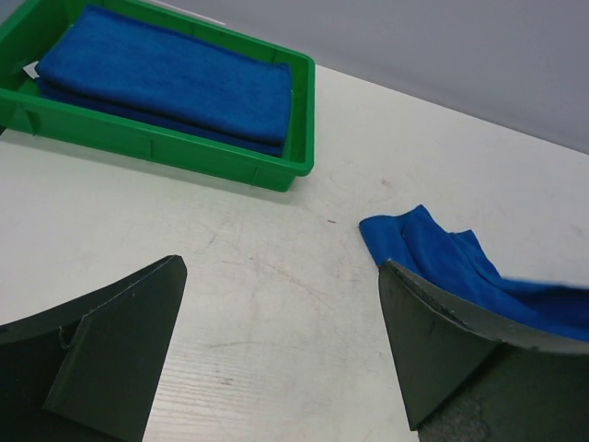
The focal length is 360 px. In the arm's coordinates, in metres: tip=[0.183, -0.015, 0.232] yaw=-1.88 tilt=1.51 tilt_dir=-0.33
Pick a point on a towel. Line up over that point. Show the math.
Towel: at (123, 66)
Where the gripper would land: (212, 381)
Error right in the picture ≈ -0.165 m
Error up in the picture ≈ 0.344 m
Picture right, in the arm's axes = (cos(yaw), sin(yaw)) = (cos(-1.88), sin(-1.88)) = (-0.304, -0.953)
Picture up, in the arm's axes = (-sin(yaw), cos(yaw)) = (0.953, -0.304)
Move = error right · picture right + error up · picture up = -0.165 · (-0.304, -0.953) + 0.344 · (0.953, -0.304) = (0.378, 0.053) m
New position = tip + move = (0.183, -0.015) + (0.378, 0.053) = (0.561, 0.038) m
Distance to move = √(0.378² + 0.053²) = 0.382 m
Already lined up (within 0.02 m)? 0.382 ≥ 0.02, so no
